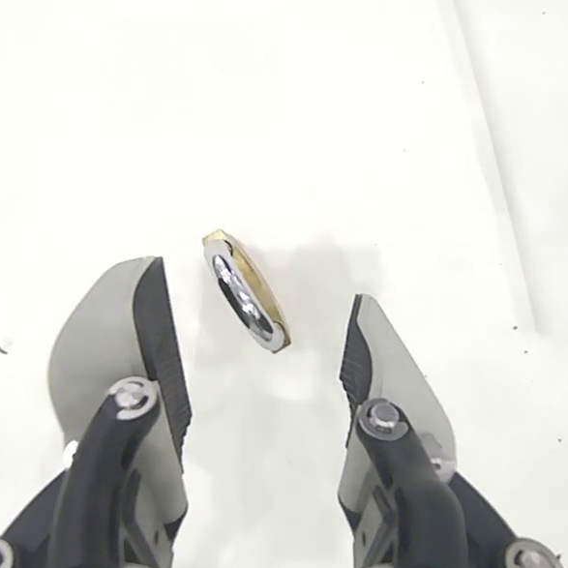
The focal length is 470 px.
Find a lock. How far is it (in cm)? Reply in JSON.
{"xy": [244, 286], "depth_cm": 14.8}
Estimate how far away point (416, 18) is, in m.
0.170
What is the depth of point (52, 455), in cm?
19.3
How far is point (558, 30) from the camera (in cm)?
16.9
